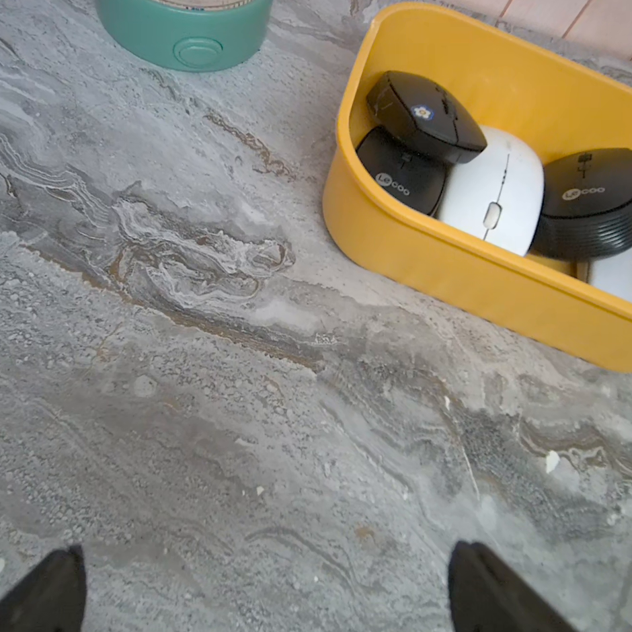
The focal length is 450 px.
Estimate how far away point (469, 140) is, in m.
0.246
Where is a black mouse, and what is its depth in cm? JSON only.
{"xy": [410, 176], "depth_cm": 25.6}
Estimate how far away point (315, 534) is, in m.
0.201
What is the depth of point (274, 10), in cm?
34.8
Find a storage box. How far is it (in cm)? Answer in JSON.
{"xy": [522, 89], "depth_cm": 29.6}
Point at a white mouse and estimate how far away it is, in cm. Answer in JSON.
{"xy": [491, 202], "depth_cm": 26.3}
